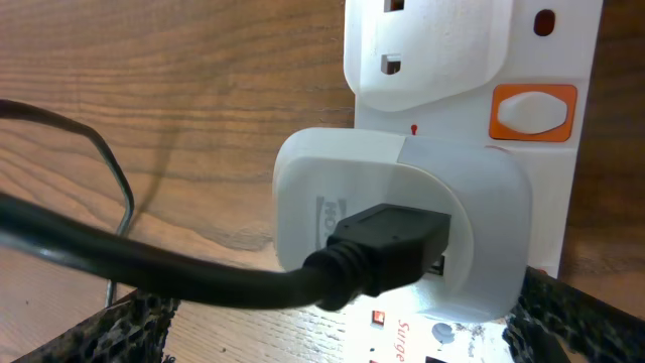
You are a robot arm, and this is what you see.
**Question:** What's the spatial distance between the orange switch at x=534, y=109 and the white adapter at x=428, y=179 (inches)? A rough figure will do. Number only.
**Answer:** 2

**Question:** Now find how far pixel x=401, y=320 is from pixel x=179, y=72. Give it in inches. A rough figure will do. Number only.
**Answer:** 7

**Question:** checking depth order, pixel x=547, y=337 or pixel x=118, y=25 nearer the camera?
**Answer:** pixel x=547, y=337

**Question:** Tell me the distance from the viewpoint to the orange switch at x=534, y=109. Give it in inches. A rough figure will do. Number only.
**Answer:** 3

**Question:** What distance is the white adapter at x=428, y=179 from the camera at (inches)? A rough figure will do. Number only.
**Answer:** 3

**Question:** Can you tell how far pixel x=82, y=65 is from the camera (inches)? A rough figure will do. Number only.
**Answer:** 9

